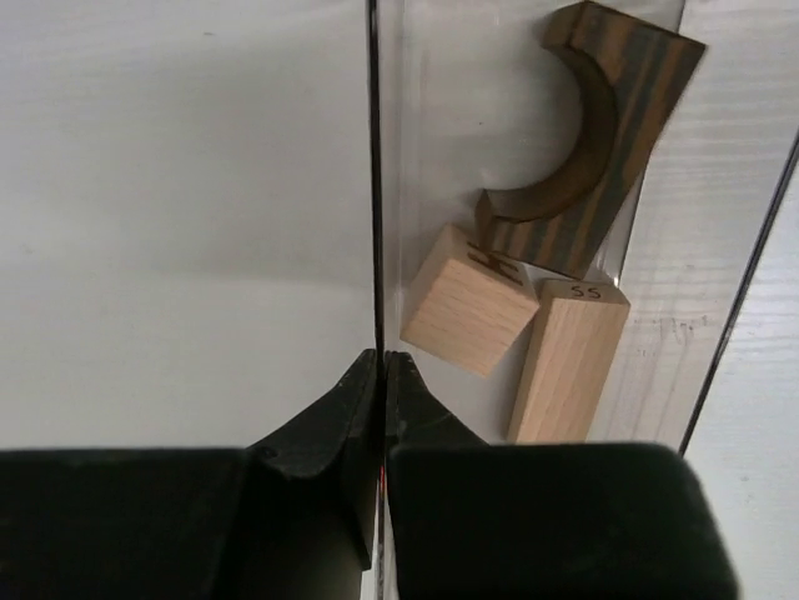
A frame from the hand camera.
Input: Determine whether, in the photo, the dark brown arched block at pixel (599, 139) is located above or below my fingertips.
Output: In the photo, the dark brown arched block at pixel (599, 139) is above the fingertips.
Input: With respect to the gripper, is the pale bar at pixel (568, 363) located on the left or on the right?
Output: Right, as far as I can tell.
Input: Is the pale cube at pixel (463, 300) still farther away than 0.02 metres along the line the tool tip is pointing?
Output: no
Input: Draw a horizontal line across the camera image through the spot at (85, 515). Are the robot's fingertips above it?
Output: Yes.
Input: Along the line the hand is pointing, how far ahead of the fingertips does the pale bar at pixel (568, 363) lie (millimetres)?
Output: Approximately 5 millimetres.
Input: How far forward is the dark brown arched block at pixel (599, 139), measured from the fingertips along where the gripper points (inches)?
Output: Around 1.4 inches forward.
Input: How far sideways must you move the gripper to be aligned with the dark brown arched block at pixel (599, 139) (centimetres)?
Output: I'd say 5.9 centimetres right.
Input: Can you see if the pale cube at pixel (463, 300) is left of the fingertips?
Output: no
